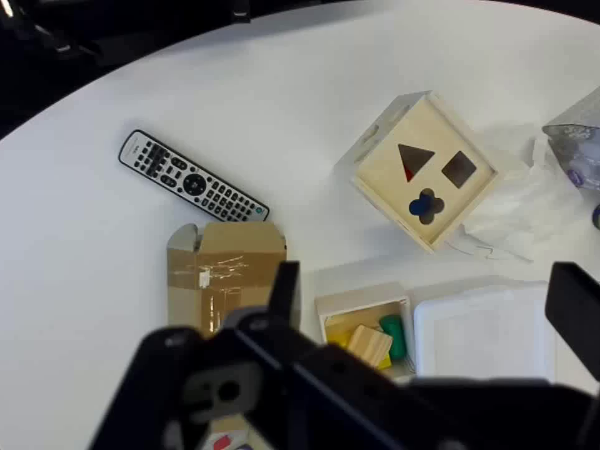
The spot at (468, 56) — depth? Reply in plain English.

Roughly 65.2 cm.

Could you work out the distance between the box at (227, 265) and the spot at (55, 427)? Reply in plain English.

About 37.4 cm apart.

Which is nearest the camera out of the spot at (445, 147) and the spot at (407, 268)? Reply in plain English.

The spot at (445, 147), by the look of it.

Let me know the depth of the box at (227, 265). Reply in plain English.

Approximately 62.4 cm.

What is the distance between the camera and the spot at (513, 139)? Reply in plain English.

It's about 68.4 cm away.

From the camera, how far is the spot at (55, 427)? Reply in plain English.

Its depth is about 71.3 cm.

